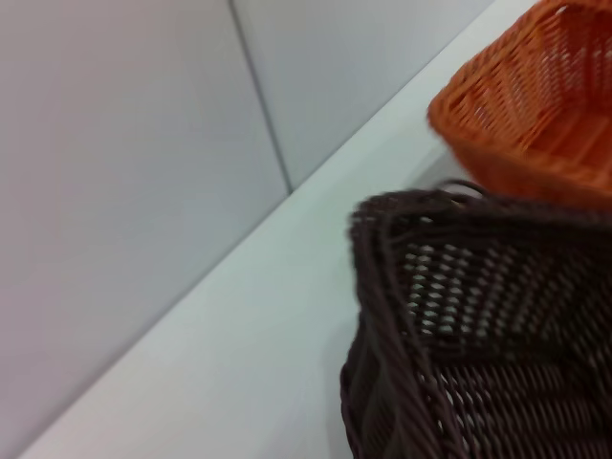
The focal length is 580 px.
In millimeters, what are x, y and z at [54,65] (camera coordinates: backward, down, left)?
(-354, -100, 148)

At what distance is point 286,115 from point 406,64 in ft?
0.638

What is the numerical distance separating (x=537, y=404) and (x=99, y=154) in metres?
0.335

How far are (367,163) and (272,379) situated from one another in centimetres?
24.6

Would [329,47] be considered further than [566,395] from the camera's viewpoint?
Yes

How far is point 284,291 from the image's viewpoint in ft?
1.593

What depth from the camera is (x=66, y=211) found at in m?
0.404

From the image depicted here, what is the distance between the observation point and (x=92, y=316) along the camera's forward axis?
45.5cm

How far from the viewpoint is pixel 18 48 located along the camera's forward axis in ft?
1.097

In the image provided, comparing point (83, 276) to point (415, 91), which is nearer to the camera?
point (83, 276)

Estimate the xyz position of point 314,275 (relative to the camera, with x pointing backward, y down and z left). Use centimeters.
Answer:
(-49.0, 3.7, -1.2)

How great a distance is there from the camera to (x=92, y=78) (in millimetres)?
376

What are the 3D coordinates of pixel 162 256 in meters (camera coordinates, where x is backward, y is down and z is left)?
(-0.488, 0.021, 0.115)

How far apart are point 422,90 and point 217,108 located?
27.2 centimetres

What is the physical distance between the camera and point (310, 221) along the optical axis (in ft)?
1.765

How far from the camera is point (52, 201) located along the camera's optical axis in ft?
1.283

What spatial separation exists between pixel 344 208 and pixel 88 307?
0.774 ft

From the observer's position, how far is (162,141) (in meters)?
0.440

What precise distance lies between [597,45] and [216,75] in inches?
13.85

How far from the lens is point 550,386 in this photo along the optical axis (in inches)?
15.28
